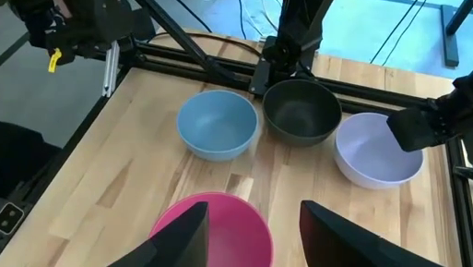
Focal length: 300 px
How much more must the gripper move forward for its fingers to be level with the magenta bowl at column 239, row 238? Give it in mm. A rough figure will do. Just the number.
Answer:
234
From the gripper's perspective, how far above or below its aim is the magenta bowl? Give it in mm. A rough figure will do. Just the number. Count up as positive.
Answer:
-174
